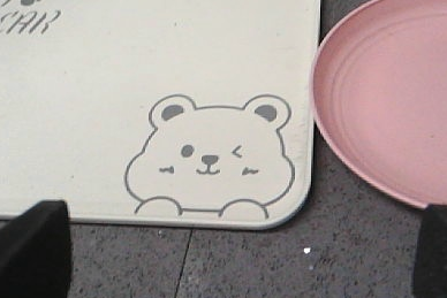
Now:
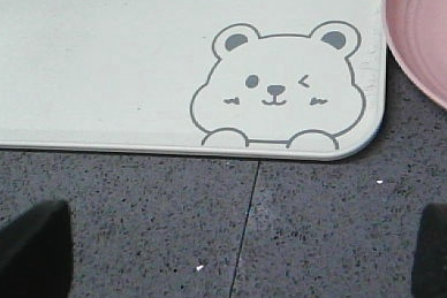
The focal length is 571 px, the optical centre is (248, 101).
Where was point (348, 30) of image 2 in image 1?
[279, 104]
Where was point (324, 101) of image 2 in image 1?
[255, 171]
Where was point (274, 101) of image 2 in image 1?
[208, 171]
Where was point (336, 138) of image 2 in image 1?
[267, 207]
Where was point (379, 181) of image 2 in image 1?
[306, 249]
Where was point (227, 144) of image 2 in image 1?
[160, 213]
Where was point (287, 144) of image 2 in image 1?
[219, 213]
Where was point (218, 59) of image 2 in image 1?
[154, 128]
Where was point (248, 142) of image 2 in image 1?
[181, 210]
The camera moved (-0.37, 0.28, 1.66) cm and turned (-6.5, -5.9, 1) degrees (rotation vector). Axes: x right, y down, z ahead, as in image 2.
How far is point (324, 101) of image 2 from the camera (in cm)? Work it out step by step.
In image 1: (255, 171)
Lens distortion: small
Without the rotation = (255, 171) rotated by (6.5, 5.9, -1) degrees = (315, 105)
Shift in x = 315 − 324 = -9 px, too small to triangulate
Depth ≈ 36.2 cm
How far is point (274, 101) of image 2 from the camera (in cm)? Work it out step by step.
In image 1: (208, 171)
Lens distortion: small
Without the rotation = (208, 171) rotated by (6.5, 5.9, -1) degrees = (268, 106)
Shift in x = 268 − 274 = -6 px, too small to triangulate
Depth ≈ 37.1 cm
